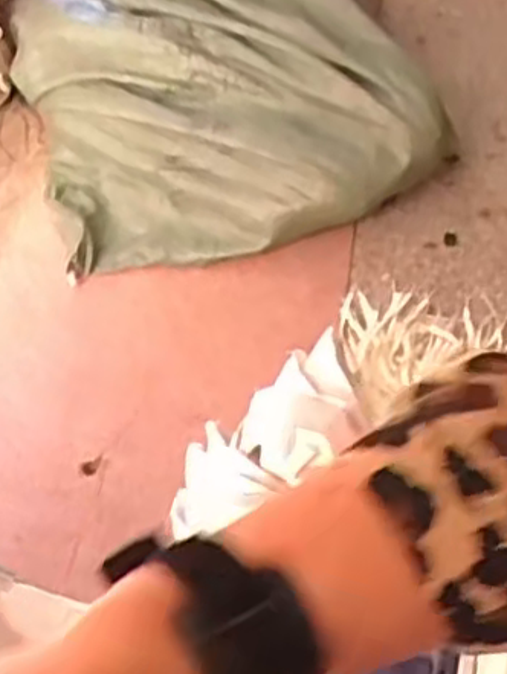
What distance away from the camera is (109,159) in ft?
4.73

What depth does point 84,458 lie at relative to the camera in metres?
1.14

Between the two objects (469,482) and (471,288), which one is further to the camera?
(471,288)

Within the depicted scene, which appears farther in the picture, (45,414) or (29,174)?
(29,174)

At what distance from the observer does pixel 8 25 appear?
154.1 cm

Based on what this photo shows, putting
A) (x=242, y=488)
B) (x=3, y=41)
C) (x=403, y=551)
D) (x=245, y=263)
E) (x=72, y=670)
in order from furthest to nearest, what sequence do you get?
(x=3, y=41)
(x=245, y=263)
(x=242, y=488)
(x=403, y=551)
(x=72, y=670)

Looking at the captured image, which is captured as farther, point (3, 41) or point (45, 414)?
point (3, 41)

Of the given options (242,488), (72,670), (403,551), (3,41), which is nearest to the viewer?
(72,670)

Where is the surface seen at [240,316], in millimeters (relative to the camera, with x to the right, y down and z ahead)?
(-17, -27, 1255)

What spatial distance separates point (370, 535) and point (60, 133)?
132.6 centimetres

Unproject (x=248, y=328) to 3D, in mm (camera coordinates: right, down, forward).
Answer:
(-6, -11, 1240)

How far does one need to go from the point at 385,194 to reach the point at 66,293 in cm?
47.3

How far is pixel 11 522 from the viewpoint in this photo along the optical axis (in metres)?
1.07

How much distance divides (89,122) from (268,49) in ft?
0.93

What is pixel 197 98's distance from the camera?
136.8 centimetres

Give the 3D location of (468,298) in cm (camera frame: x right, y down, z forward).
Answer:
(30.0, -5.5, 128.2)

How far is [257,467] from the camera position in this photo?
0.91 meters

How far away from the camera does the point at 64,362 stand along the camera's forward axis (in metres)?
1.24

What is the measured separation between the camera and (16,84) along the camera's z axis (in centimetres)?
154.4

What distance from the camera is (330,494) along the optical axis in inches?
10.51

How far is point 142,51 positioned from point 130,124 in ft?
0.38

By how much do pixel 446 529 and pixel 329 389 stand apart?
0.70 m

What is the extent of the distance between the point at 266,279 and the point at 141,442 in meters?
0.30
